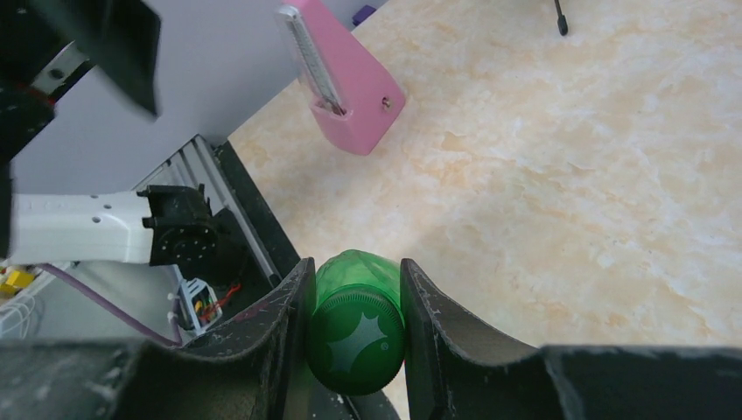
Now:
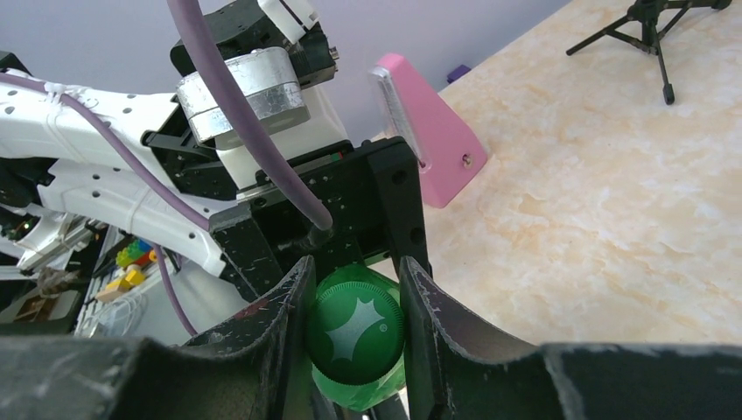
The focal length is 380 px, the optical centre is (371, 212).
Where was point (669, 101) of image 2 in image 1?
[563, 32]
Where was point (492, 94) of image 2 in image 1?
[401, 35]
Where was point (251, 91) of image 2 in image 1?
moved
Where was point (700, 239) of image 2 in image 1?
[598, 155]
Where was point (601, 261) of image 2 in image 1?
[521, 186]
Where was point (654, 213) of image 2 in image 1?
[561, 137]
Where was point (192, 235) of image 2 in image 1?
[93, 217]
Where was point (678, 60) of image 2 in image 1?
out of view
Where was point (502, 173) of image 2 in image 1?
[422, 114]
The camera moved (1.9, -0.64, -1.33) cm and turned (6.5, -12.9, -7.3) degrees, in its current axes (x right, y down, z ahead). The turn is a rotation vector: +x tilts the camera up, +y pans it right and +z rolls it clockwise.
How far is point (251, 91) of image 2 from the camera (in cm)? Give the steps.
In image 1: it moved, so can't triangulate
Depth ≈ 13.0 cm
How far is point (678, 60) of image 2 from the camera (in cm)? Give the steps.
In image 1: out of view, so can't triangulate
Depth ≈ 48.2 cm
